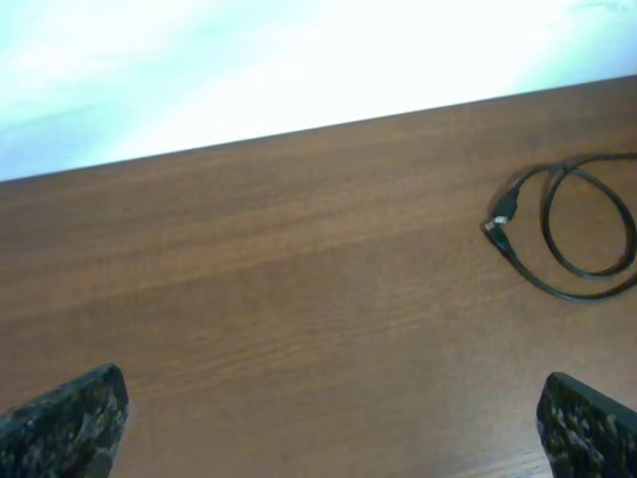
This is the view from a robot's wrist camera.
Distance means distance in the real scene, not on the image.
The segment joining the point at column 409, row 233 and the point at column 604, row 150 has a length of 28.5 cm.
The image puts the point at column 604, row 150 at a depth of 51.9 cm.
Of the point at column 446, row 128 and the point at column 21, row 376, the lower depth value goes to the point at column 21, row 376.
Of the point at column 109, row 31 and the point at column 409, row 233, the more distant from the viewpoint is the point at column 409, row 233.
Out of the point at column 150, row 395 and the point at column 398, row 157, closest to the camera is the point at column 150, row 395.
